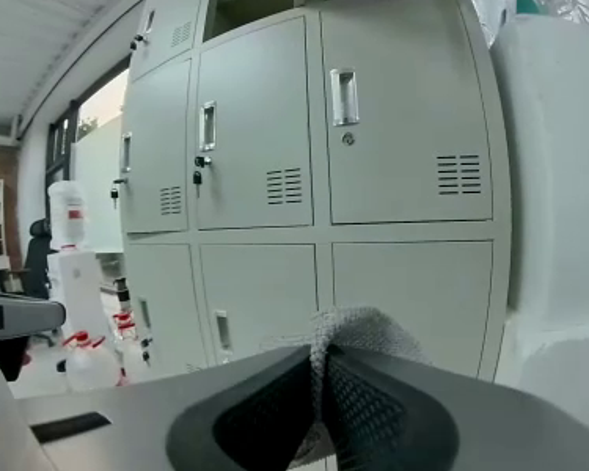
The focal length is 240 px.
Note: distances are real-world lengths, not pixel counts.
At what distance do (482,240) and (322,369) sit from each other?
0.343 metres

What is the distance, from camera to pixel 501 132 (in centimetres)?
26.7

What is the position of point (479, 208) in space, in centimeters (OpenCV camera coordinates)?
(27.9, -4.0, 29.4)

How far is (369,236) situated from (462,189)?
16.4cm

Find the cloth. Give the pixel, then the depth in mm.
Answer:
(362, 330), 96 mm

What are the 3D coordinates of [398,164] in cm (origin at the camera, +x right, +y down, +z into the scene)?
(16.0, -11.2, 33.9)

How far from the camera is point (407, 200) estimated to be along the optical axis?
13.33 inches

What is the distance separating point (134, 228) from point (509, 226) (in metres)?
0.822

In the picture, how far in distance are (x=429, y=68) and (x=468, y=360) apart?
1.640 ft

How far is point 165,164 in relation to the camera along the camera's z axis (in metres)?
0.529

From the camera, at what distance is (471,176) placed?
295 millimetres

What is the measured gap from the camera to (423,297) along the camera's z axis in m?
0.340

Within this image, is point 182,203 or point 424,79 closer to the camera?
point 424,79

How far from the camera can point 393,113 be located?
13.12 inches

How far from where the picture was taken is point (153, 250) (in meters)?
0.573

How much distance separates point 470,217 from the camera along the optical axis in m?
0.302

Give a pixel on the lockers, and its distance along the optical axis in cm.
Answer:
(344,165), 37.3 cm

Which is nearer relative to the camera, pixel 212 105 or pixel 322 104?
pixel 322 104

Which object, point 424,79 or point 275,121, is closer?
point 424,79
